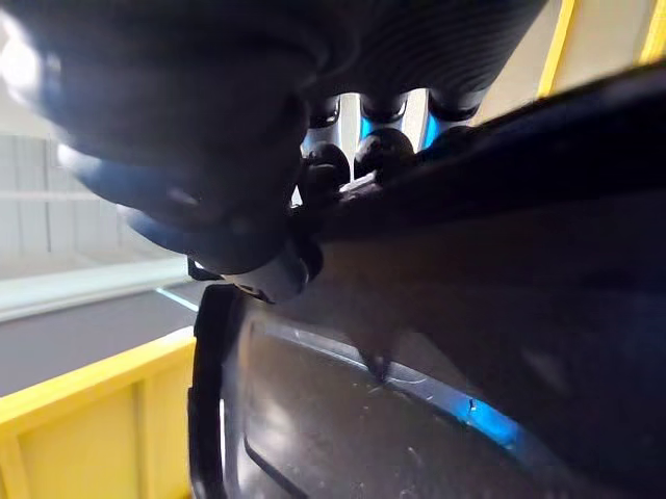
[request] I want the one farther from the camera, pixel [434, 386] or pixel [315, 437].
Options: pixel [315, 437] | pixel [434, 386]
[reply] pixel [315, 437]
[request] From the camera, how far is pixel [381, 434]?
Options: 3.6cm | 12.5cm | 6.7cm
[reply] 12.5cm
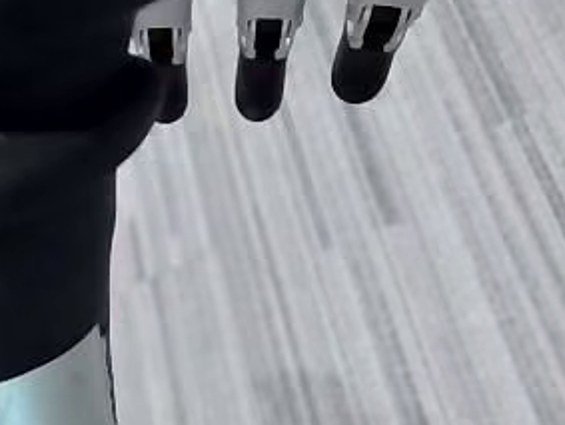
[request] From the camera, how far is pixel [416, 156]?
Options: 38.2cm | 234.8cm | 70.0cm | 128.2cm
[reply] 70.0cm
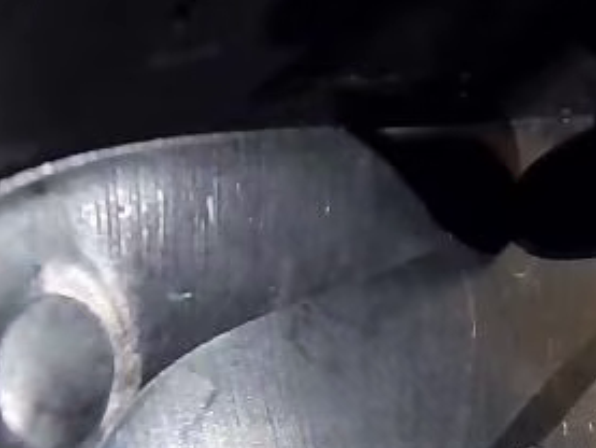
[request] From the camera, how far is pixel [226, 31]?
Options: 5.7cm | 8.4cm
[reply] 8.4cm
